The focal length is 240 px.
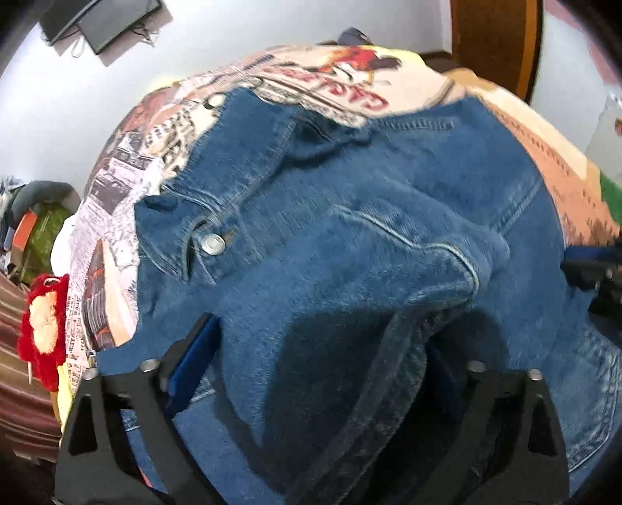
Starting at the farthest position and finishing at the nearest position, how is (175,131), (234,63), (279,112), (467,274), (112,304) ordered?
1. (234,63)
2. (175,131)
3. (112,304)
4. (279,112)
5. (467,274)

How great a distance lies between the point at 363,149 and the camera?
0.187m

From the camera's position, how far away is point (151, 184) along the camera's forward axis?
11.13 inches

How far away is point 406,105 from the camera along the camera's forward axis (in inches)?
8.85

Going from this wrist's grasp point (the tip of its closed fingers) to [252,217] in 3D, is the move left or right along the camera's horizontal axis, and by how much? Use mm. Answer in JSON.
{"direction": "left", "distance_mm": 45}

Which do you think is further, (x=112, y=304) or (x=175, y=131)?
(x=175, y=131)

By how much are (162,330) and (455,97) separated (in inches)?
16.20

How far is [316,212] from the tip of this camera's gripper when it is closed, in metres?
0.073

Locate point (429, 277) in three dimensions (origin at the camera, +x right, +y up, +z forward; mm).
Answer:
(46, -11, 86)

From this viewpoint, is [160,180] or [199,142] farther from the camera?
[160,180]

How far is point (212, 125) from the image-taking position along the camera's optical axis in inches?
7.32

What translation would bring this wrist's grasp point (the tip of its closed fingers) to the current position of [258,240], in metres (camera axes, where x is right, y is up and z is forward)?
(-0.038, 0.042, 0.037)

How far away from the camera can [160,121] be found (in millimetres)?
377

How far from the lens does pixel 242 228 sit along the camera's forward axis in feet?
0.568

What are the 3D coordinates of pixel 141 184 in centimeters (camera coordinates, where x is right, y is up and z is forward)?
(-26.8, 10.4, 29.6)

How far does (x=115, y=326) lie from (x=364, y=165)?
1.195 ft

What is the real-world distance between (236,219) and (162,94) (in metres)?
0.542

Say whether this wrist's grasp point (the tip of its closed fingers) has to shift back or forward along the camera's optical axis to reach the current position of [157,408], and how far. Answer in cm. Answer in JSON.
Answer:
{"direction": "back", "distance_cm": 8.4}

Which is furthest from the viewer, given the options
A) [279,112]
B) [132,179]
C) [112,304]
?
[132,179]

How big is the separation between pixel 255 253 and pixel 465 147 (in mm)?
178

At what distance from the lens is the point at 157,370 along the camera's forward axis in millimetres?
64

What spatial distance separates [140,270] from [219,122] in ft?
0.529

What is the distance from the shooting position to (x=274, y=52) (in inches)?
17.70

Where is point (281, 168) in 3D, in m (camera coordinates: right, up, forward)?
(-0.024, 0.064, 0.179)

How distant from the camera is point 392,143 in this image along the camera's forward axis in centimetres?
18.5

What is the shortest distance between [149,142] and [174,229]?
1.168 feet

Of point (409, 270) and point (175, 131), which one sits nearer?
point (409, 270)
